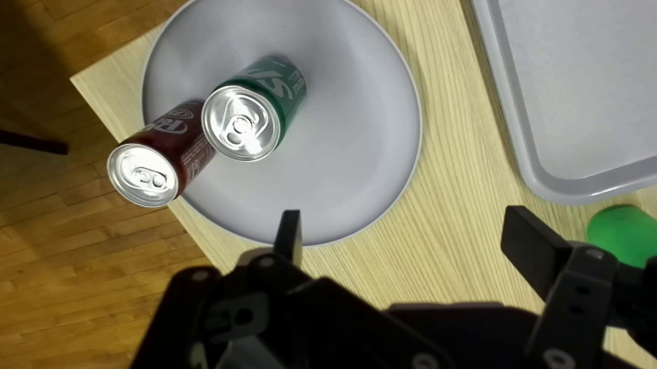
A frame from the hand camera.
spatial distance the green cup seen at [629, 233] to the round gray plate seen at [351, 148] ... 26.1 cm
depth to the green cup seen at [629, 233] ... 33.5 cm
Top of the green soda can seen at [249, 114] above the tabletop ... 10.9 cm
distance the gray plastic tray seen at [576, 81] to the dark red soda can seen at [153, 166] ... 34.9 cm
